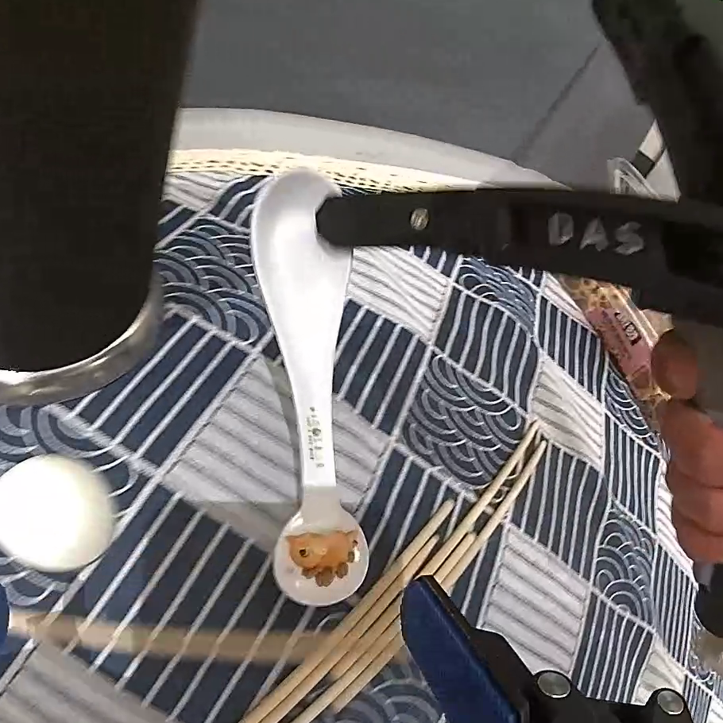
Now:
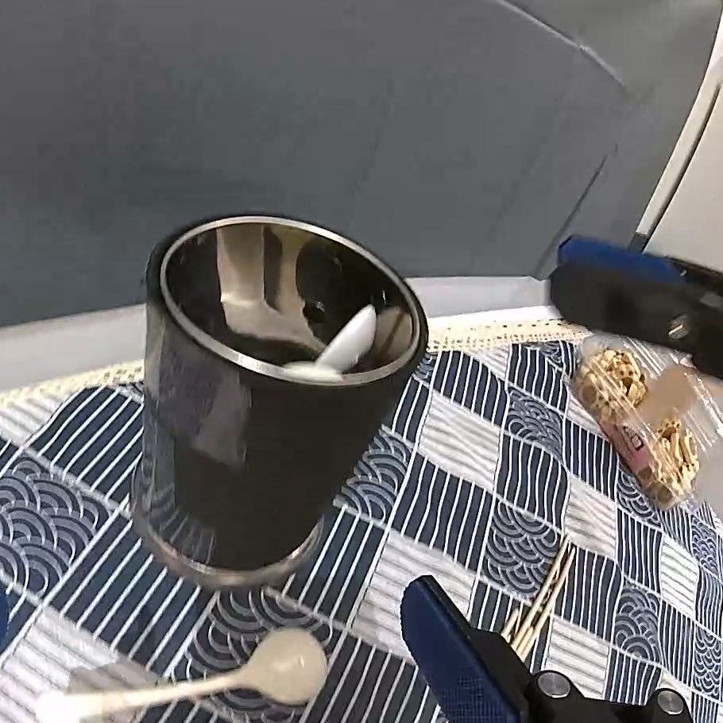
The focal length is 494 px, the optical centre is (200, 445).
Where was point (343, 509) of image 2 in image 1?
[192, 321]
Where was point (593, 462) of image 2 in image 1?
[575, 352]
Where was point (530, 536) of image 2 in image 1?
[480, 409]
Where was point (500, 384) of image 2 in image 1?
hidden
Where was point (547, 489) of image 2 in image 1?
[509, 360]
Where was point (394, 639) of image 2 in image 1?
[237, 505]
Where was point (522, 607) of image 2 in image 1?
[460, 501]
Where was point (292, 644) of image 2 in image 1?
[62, 480]
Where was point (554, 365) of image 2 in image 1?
hidden
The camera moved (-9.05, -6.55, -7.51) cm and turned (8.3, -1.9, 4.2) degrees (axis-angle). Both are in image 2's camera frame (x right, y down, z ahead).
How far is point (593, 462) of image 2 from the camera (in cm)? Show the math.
Same point in image 1: (575, 352)
Lens distortion: too large to triangulate
Estimated depth ~ 36.0 cm
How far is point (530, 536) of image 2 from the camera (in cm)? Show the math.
Same point in image 1: (480, 409)
Lens distortion: too large to triangulate
Estimated depth ~ 30.6 cm
